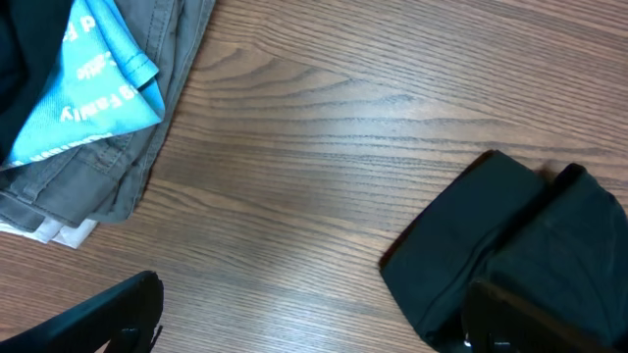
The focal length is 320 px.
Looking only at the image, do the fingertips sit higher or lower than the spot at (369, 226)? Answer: lower
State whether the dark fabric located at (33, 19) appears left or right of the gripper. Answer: left
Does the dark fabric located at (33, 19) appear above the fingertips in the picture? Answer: yes
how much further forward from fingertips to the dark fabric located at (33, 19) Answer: 11.4 centimeters
